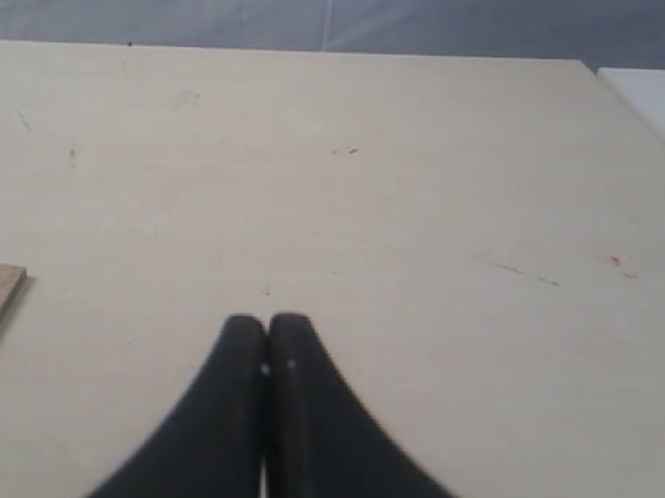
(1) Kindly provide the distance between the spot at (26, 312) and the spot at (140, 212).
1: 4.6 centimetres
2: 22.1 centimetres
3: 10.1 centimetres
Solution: 3: 10.1 centimetres
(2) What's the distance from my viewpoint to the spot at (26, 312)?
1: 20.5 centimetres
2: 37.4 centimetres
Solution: 2: 37.4 centimetres
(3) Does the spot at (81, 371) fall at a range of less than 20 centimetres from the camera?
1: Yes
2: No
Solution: 2: No
